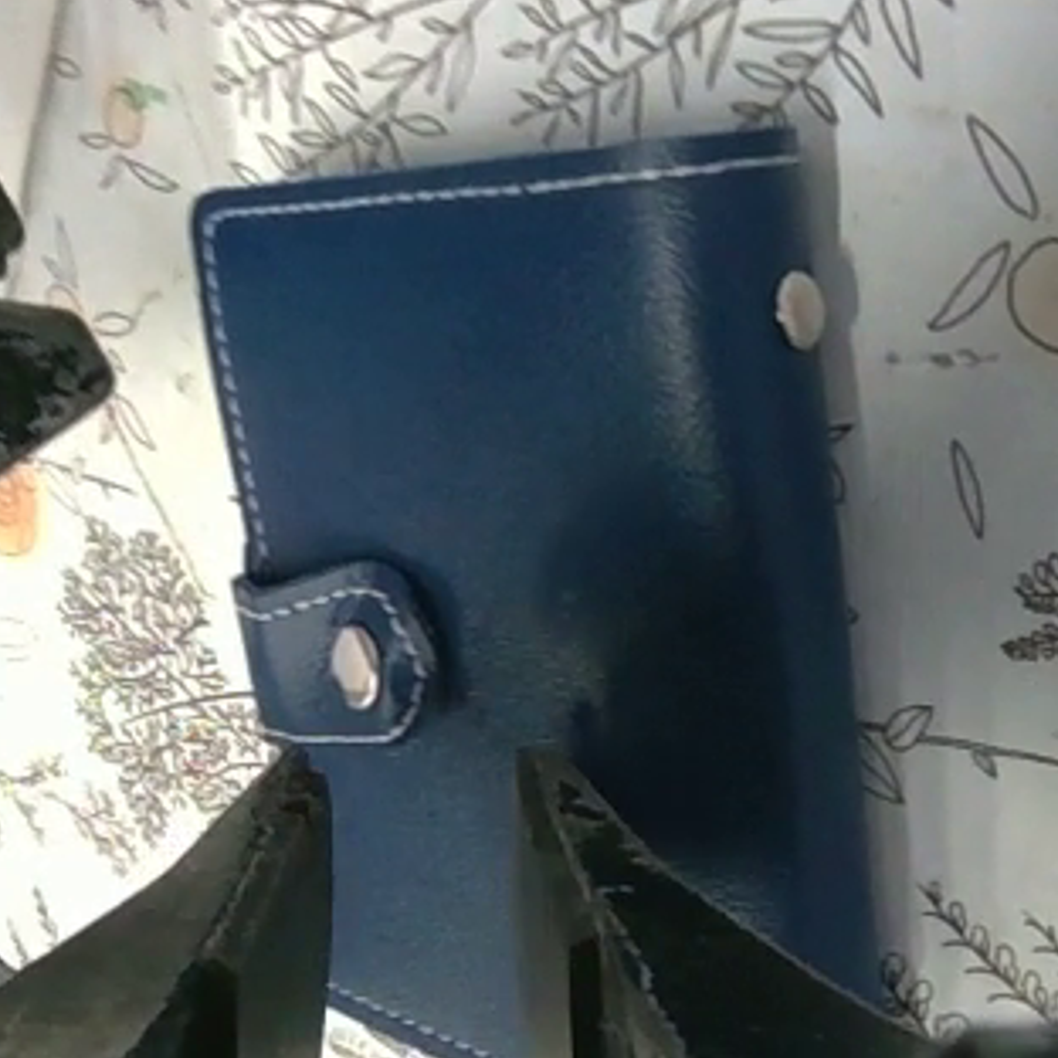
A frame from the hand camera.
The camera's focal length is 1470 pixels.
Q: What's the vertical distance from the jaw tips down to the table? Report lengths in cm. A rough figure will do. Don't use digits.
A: three centimetres
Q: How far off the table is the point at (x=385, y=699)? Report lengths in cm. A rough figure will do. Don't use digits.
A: two centimetres
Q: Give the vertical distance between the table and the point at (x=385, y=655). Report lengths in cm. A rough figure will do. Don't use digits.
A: two centimetres
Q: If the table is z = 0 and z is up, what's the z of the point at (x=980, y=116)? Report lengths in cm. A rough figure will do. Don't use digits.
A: zero centimetres
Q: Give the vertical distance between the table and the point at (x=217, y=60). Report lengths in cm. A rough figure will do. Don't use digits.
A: zero centimetres
